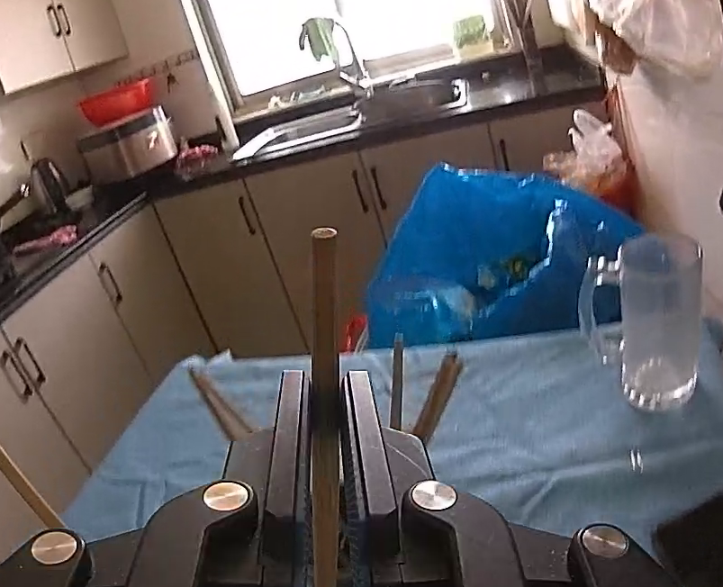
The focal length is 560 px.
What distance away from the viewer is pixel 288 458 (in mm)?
91

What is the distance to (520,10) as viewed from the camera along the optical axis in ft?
5.256

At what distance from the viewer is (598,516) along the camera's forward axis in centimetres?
40.2

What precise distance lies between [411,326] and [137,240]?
1123 millimetres

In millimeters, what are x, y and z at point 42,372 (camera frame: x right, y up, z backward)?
(-785, -212, -1204)

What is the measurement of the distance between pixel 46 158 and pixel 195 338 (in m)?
0.879

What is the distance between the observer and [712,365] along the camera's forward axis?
49.2cm

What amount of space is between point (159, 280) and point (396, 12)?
1299 millimetres

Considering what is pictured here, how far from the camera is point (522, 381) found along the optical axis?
22.61 inches

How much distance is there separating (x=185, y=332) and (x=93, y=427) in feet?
1.833

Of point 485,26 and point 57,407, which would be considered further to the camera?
point 485,26

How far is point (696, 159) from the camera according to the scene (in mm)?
735

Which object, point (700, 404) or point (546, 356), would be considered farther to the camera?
point (546, 356)

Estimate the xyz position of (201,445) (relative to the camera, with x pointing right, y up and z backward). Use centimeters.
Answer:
(-18.4, -18.1, -61.3)

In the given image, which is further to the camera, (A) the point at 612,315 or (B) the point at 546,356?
(A) the point at 612,315

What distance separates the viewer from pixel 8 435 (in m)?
1.068

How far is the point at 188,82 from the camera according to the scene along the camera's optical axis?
2.040 metres
